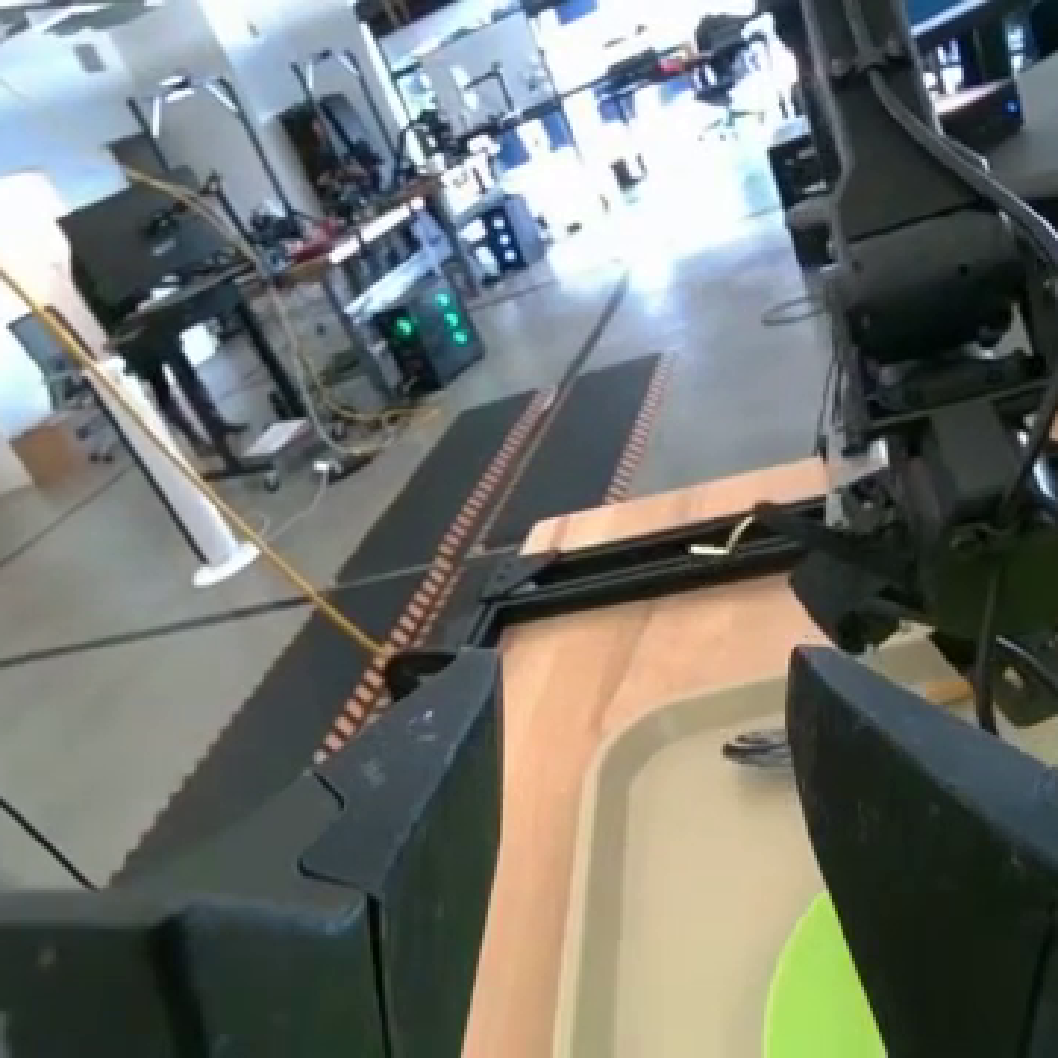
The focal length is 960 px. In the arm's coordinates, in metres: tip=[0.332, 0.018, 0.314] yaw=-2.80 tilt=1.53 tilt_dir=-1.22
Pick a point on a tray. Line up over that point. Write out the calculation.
Tray: pixel (697, 883)
Going straight down, the gripper lands: below the image
Offset right in the image ≈ -0.048 m
Offset up in the image ≈ 0.298 m
Image right, in the arm's axes = (cos(yaw), sin(yaw)) = (cos(-2.80), sin(-2.80)) = (-0.942, -0.335)
Image up, in the arm's axes = (-sin(yaw), cos(yaw)) = (0.335, -0.942)
Move = offset right × image right + offset up × image up = -0.048 × (-0.942, -0.335) + 0.298 × (0.335, -0.942) = (0.145, -0.265) m
Goal = tip + move = (0.332, 0.018) + (0.145, -0.265) = (0.477, -0.247) m
Distance to move = √(0.145² + (-0.265)²) = 0.302 m
Lined up before the move (within 0.02 m)? 0.302 ≥ 0.02, so no
